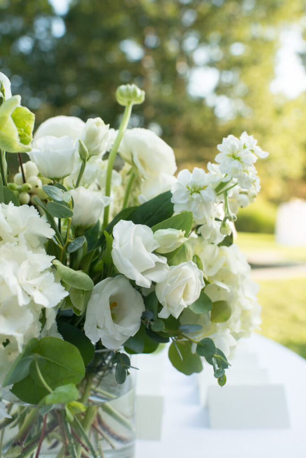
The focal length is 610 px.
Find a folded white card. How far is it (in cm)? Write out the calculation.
Position in the image: (248, 406)
Endpoints: (207, 404), (286, 407)
Span in the image = sqrt((286 - 207)^2 + (407 - 404)^2) = 79 px
True span ≈ 9.5 cm
Distance = focal length * true span / span in the image = 610 * 9.5 / 79 = 73.4 cm
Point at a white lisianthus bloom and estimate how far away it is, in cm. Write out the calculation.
Position in the image: (113, 311)
Endpoints: (104, 345), (122, 276)
Span in the image = sqrt((122 - 104)^2 + (345 - 276)^2) = 71 px
True span ≈ 5.7 cm
Distance = focal length * true span / span in the image = 610 * 5.7 / 71 = 49.0 cm
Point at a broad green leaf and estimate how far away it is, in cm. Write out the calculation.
Position in the image: (57, 362)
Endpoints: (35, 351), (83, 375)
Span in the image = sqrt((83 - 35)^2 + (375 - 351)^2) = 54 px
True span ≈ 4.2 cm
Distance = focal length * true span / span in the image = 610 * 4.2 / 54 = 47.4 cm
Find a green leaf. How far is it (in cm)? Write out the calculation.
Position in the image: (21, 364)
Endpoints: (6, 386), (36, 339)
Span in the image = sqrt((36 - 6)^2 + (386 - 339)^2) = 56 px
True span ≈ 4.1 cm
Distance = focal length * true span / span in the image = 610 * 4.1 / 56 = 44.7 cm
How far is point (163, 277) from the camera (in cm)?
47.3
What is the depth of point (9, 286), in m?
0.422
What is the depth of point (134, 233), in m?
0.468
